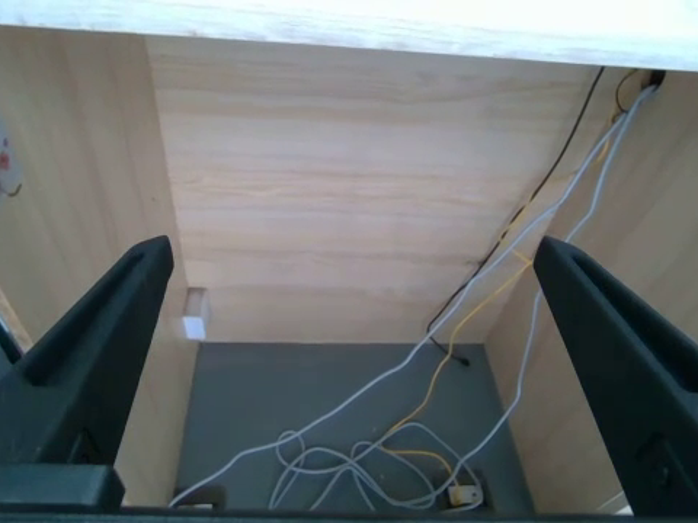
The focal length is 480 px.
Depth of point [144, 112] from the viewer?
A. 3.065 meters
B. 0.671 meters
C. 1.434 meters
Answer: B
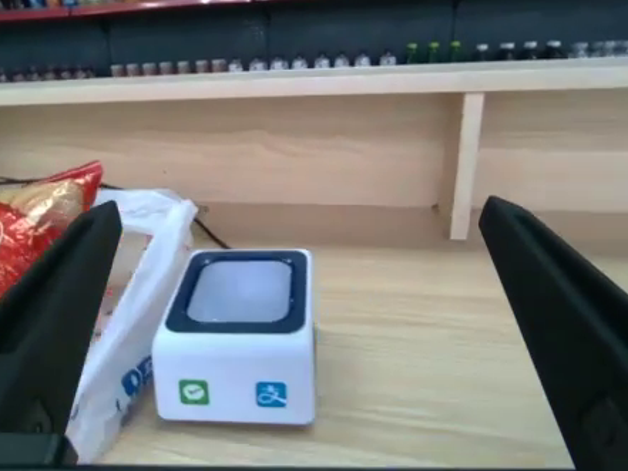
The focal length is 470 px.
Depth of point [57, 26] from the viewer?
A. 0.857 meters
B. 1.831 meters
Answer: B
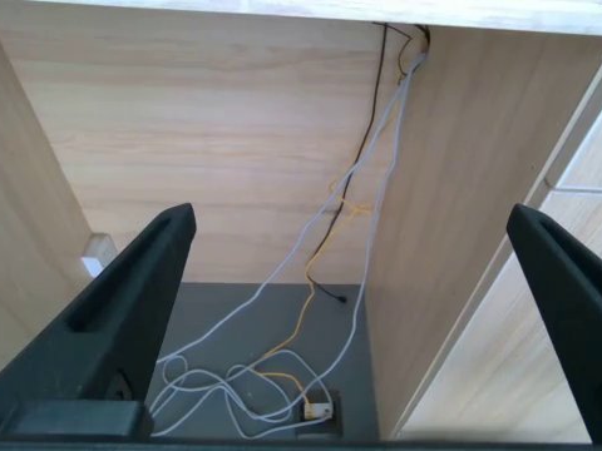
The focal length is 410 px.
Depth of point [172, 23] from the viewer?
A. 0.745 meters
B. 0.529 meters
C. 1.050 meters
Answer: A
